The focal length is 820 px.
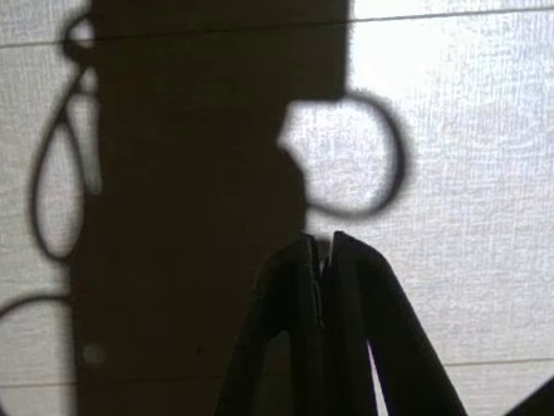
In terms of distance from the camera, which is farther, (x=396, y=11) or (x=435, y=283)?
(x=435, y=283)

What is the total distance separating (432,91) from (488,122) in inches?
1.36

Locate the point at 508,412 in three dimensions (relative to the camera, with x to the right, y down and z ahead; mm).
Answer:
(142, 126, 496)

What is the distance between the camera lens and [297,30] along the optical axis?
0.428 meters

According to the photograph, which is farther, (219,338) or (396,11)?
(219,338)

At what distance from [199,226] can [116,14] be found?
12.0cm

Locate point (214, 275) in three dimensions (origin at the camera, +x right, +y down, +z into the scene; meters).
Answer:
(-0.036, 0.039, 0.467)

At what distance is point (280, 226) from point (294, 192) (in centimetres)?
2.1

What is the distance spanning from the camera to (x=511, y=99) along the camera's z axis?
44.0 cm

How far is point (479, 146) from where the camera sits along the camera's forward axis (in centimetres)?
44.7

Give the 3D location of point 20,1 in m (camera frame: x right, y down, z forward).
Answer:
(-0.130, -0.104, 0.422)

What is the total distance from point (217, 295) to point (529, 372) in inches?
7.57

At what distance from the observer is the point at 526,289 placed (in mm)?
471

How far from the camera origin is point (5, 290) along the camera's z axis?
469 mm

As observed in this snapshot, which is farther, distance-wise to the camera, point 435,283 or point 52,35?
point 435,283

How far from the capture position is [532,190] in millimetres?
454

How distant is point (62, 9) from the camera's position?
42.4 centimetres

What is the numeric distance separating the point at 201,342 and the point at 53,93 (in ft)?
0.537

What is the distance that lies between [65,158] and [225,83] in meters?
0.096

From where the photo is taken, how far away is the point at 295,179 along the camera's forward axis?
45.1 cm

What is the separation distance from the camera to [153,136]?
17.46 inches
